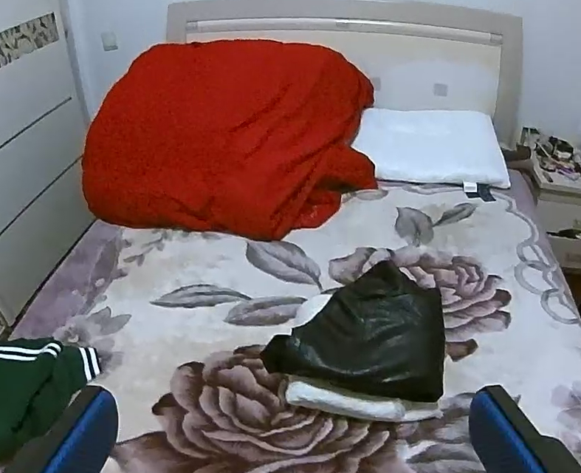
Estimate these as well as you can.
> Is pixel (151, 405) or pixel (401, 29) the nearer one? Answer in JSON.
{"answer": "pixel (151, 405)"}
> Compute the norm of the vector from pixel (198, 128) to pixel (401, 29). In cm, please. Answer in JSON.
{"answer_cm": 83}
> Please report the distance between the lens and pixel (245, 66). In cm, please. Answer in JSON.
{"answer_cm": 136}
> How far away from the viewer does pixel (198, 128) sit (cm)? Answer in JSON.
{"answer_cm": 125}
> In terms of distance to the camera, which is greater: pixel (185, 360) or pixel (84, 89)? Answer in JSON.
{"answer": "pixel (84, 89)"}
> What is the distance between the camera and pixel (69, 131) (cm)? Answer in JSON.
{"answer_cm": 180}
> Taking depth into account, what's the distance between pixel (69, 131) and pixel (185, 360) (cm)? Answer in JSON.
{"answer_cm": 141}
> Q: distance between pixel (245, 66) and pixel (151, 405) (cm)? Answer in JSON.
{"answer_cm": 104}
